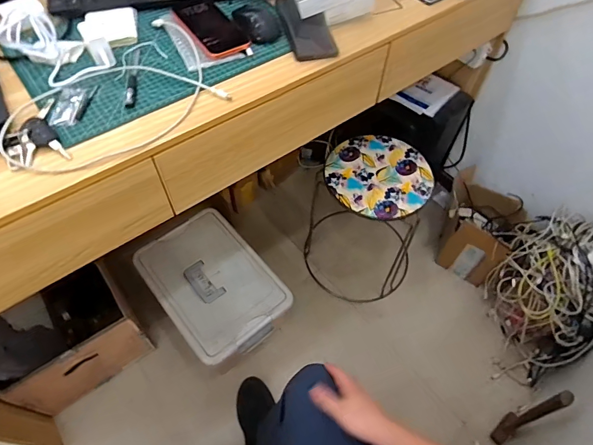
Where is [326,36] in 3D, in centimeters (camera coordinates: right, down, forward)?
(5.5, -34.1, 71.1)

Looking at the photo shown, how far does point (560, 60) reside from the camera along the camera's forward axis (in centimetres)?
106.9

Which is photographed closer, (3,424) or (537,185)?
(3,424)

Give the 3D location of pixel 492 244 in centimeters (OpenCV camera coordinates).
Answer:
(55.3, 6.2, 110.1)

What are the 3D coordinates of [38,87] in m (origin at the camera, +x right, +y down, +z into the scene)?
(-0.391, -0.205, 0.594)

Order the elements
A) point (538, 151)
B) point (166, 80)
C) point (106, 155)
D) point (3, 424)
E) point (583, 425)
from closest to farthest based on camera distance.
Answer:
point (106, 155), point (166, 80), point (3, 424), point (583, 425), point (538, 151)

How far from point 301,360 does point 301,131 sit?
674 mm

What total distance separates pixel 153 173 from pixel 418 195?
0.636m

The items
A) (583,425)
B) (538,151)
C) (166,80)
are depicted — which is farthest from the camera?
(538,151)

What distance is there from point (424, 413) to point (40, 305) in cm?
108.1

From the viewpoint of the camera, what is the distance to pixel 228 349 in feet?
3.179

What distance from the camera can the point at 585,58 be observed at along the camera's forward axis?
101.4cm

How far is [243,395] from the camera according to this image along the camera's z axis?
1072 mm

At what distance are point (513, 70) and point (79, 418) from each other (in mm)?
1592

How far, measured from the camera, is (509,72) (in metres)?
1.213

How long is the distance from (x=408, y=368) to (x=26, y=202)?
996 millimetres

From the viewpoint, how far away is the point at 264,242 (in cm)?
135.8

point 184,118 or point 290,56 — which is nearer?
point 184,118

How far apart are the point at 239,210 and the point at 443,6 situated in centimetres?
87.8

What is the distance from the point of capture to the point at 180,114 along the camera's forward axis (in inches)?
22.88

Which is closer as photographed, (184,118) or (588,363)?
(184,118)

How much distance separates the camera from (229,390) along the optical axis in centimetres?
109.8

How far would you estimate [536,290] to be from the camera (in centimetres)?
103.6
